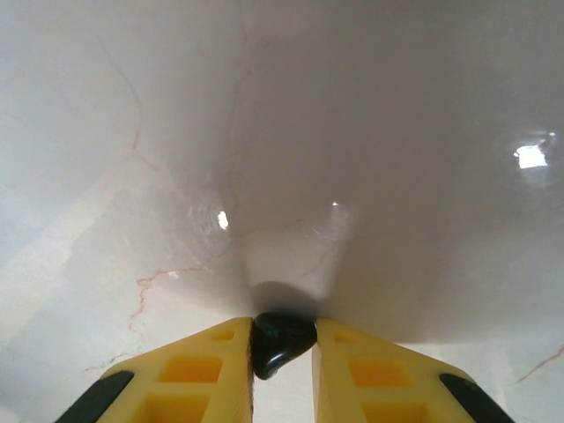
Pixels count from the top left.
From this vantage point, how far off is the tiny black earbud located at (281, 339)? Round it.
Looks like 9cm.
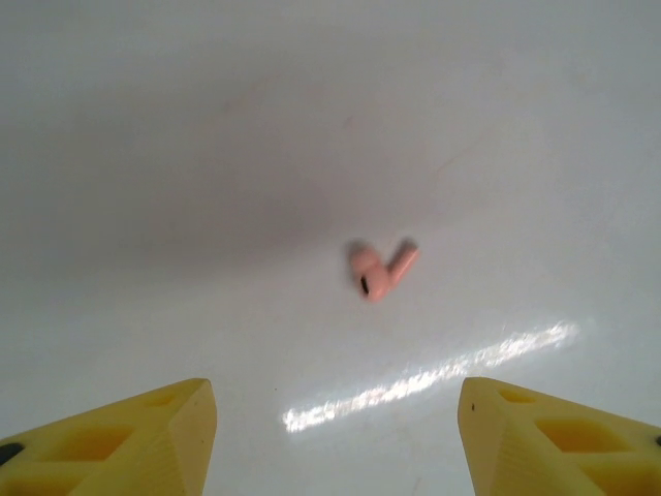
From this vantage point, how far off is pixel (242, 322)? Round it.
Looks like 18cm.
